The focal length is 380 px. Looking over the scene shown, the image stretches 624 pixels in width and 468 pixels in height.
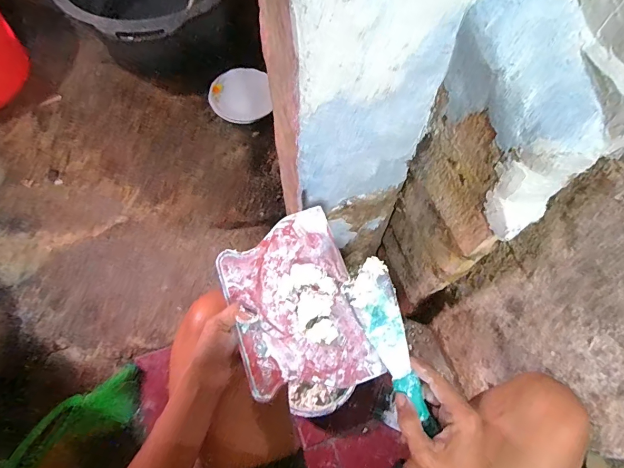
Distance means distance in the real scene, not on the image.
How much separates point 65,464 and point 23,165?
794 mm

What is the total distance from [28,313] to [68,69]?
2.393ft

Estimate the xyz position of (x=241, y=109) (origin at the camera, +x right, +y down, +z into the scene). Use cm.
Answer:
(-20.9, -37.1, 118.4)

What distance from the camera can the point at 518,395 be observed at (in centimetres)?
44.5

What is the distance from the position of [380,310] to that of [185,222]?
76.3 centimetres

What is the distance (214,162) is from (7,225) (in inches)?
21.20

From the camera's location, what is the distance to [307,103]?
16.07 inches

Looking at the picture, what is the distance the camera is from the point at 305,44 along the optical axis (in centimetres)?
34.2

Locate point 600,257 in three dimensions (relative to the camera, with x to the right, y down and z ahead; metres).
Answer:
(0.290, 0.024, 0.372)

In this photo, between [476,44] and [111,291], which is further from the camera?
[111,291]

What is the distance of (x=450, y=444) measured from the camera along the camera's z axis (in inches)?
12.87

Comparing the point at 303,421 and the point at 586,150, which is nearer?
the point at 586,150

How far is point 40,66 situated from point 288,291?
45.62 inches

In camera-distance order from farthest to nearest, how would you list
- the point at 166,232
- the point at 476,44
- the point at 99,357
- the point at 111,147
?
1. the point at 111,147
2. the point at 166,232
3. the point at 99,357
4. the point at 476,44

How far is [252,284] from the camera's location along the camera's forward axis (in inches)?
17.81

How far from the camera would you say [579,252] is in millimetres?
395

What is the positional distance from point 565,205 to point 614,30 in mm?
165

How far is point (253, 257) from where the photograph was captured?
0.464 metres

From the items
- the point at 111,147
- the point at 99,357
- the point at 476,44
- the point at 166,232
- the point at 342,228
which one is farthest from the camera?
the point at 111,147

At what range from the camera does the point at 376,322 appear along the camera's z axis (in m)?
0.371

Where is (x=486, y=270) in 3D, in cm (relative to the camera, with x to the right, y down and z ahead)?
(26.8, 5.6, 57.3)

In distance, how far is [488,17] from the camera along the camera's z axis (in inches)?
13.85

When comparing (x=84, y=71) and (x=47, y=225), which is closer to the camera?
(x=47, y=225)
